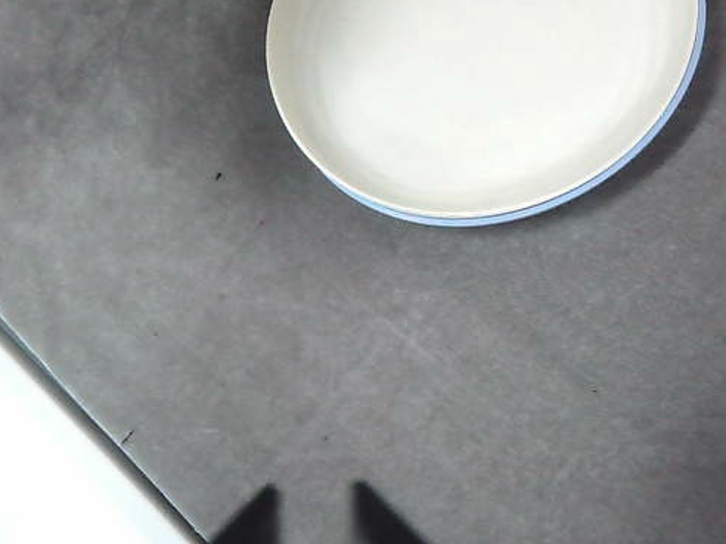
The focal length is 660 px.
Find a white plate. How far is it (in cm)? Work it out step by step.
Location: (478, 90)
Edges: (278, 110), (675, 110)
Apparent size = 675 - 278 = 397 px
Real size: about 18.5 cm
Distance = focal length * real size / apparent size = 660 * 18.5 / 397 = 30.8 cm
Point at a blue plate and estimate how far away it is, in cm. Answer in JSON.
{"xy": [658, 130], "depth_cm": 29.0}
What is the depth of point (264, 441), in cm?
34.1
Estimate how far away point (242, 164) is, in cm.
38.4
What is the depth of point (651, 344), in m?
0.295
